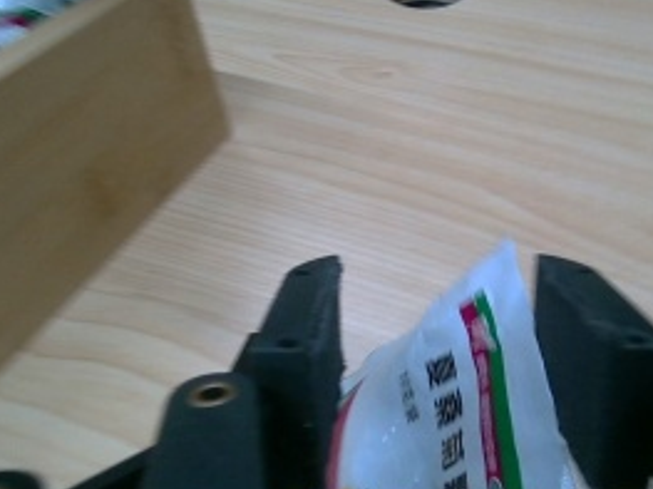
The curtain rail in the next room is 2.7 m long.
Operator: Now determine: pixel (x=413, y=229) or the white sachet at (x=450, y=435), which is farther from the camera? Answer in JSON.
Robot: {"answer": "pixel (x=413, y=229)"}
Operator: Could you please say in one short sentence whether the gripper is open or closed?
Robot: The gripper is closed around something it is holding.
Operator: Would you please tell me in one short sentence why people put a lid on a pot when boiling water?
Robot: A lid keeps the heat in, so the water boils sooner.
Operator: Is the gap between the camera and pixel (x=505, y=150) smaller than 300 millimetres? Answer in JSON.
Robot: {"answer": true}
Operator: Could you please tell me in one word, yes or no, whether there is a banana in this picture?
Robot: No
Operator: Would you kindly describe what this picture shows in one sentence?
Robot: A black gripper holds a white packet with Chinese writing and red and green stripes above a light wood-grain surface, with part of a wooden box at the left.
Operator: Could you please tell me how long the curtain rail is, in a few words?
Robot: 2.7 m long
